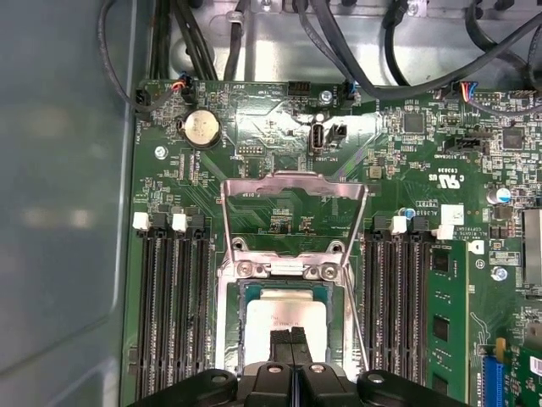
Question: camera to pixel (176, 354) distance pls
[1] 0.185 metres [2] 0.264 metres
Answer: 1

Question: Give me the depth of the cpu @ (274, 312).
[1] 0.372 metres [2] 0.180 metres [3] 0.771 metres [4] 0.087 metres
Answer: 2

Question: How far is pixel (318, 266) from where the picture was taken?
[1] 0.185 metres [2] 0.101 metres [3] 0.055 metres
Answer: 1

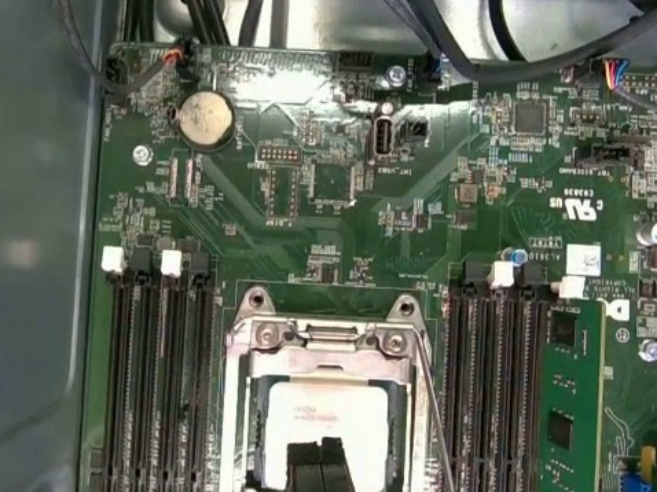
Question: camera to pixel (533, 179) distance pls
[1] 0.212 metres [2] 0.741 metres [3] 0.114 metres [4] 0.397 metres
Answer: 1

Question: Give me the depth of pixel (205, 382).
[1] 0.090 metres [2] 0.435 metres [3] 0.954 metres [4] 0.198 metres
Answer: 4

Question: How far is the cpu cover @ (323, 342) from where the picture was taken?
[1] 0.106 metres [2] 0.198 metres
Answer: 2

